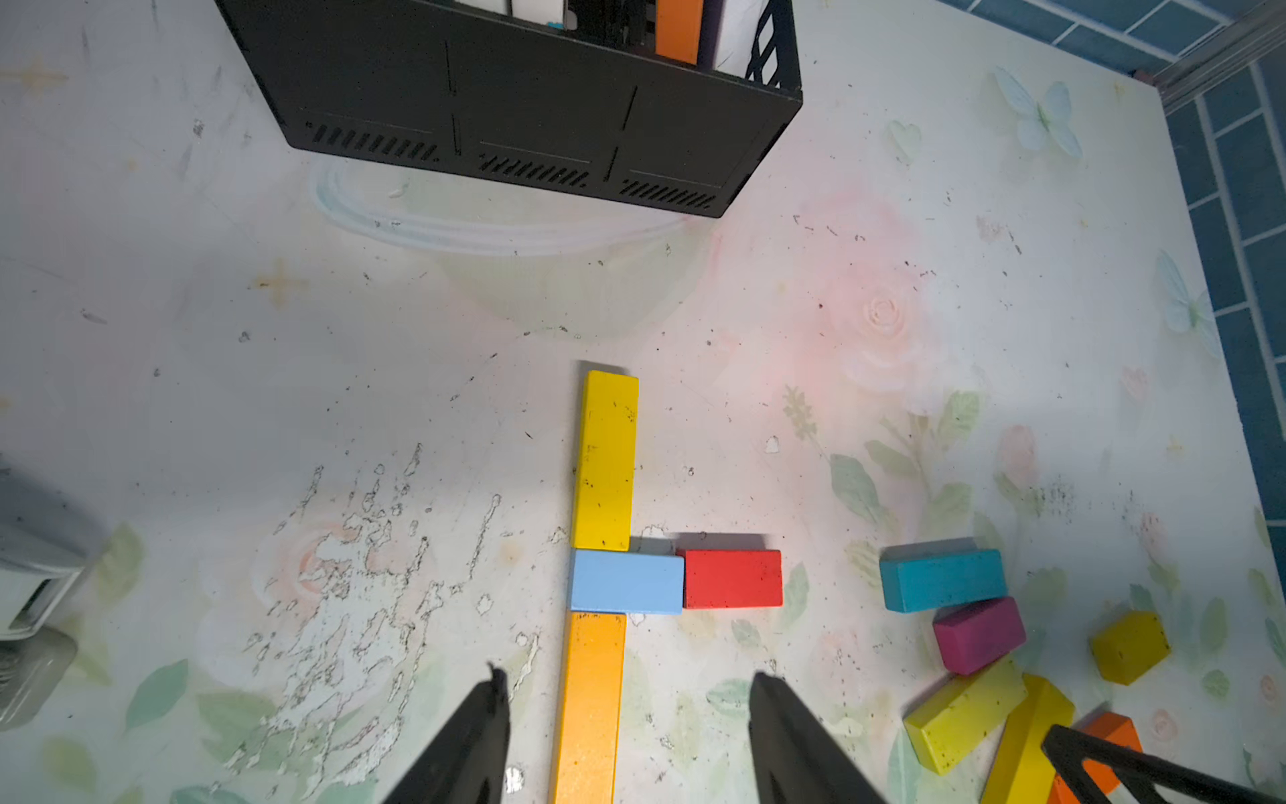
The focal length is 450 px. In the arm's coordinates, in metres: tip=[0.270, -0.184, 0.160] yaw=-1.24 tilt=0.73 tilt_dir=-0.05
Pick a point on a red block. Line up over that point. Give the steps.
Red block: at (730, 579)
Where the gripper would land: (543, 583)
Gap right in the image ≈ 0.100 m
Gap up in the image ≈ -0.001 m
Image right, in the arm's axes = (cos(yaw), sin(yaw)) = (cos(-1.24), sin(-1.24)) = (0.325, -0.946)
Image up, in the arm's axes = (-sin(yaw), cos(yaw)) = (0.946, 0.325)
Move = gap right × image right + gap up × image up = 0.100 × (0.325, -0.946) + (-0.001) × (0.946, 0.325) = (0.032, -0.095) m
New position = tip + move = (0.270, -0.184) + (0.032, -0.095) = (0.302, -0.279) m
Distance to move = √(0.032² + (-0.095)²) = 0.100 m
Lined up already (within 0.02 m)? 0.100 ≥ 0.02, so no
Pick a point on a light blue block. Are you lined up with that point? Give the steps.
Light blue block: at (618, 581)
Where the gripper would land: (543, 583)
Gap right in the image ≈ 0.036 m
Gap up in the image ≈ 0.000 m
Image right, in the arm's axes = (cos(yaw), sin(yaw)) = (cos(-1.24), sin(-1.24)) = (0.325, -0.946)
Image up, in the arm's axes = (-sin(yaw), cos(yaw)) = (0.946, 0.325)
Move = gap right × image right + gap up × image up = 0.036 × (0.325, -0.946) + 0.000 × (0.946, 0.325) = (0.012, -0.034) m
New position = tip + move = (0.270, -0.184) + (0.012, -0.034) = (0.282, -0.218) m
Distance to move = √(0.012² + (-0.034)²) = 0.036 m
Lined up (within 0.02 m)? 0.036 ≥ 0.02, so no
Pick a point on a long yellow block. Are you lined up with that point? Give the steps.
Long yellow block: at (953, 721)
Where the gripper would land: (543, 583)
Gap right in the image ≈ 0.252 m
Gap up in the image ≈ -0.086 m
Image right, in the arm's axes = (cos(yaw), sin(yaw)) = (cos(-1.24), sin(-1.24)) = (0.325, -0.946)
Image up, in the arm's axes = (-sin(yaw), cos(yaw)) = (0.946, 0.325)
Move = gap right × image right + gap up × image up = 0.252 × (0.325, -0.946) + (-0.086) × (0.946, 0.325) = (0.001, -0.266) m
New position = tip + move = (0.270, -0.184) + (0.001, -0.266) = (0.271, -0.450) m
Distance to move = √(0.001² + (-0.266)²) = 0.266 m
Lined up (within 0.02 m)? 0.266 ≥ 0.02, so no
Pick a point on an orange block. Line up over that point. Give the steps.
Orange block: at (1114, 727)
Where the gripper would land: (543, 583)
Gap right in the image ≈ 0.397 m
Gap up in the image ≈ -0.107 m
Image right, in the arm's axes = (cos(yaw), sin(yaw)) = (cos(-1.24), sin(-1.24)) = (0.325, -0.946)
Image up, in the arm's axes = (-sin(yaw), cos(yaw)) = (0.946, 0.325)
Move = gap right × image right + gap up × image up = 0.397 × (0.325, -0.946) + (-0.107) × (0.946, 0.325) = (0.028, -0.410) m
New position = tip + move = (0.270, -0.184) + (0.028, -0.410) = (0.298, -0.594) m
Distance to move = √(0.028² + (-0.410)²) = 0.411 m
Lined up already (within 0.02 m)? 0.411 ≥ 0.02, so no
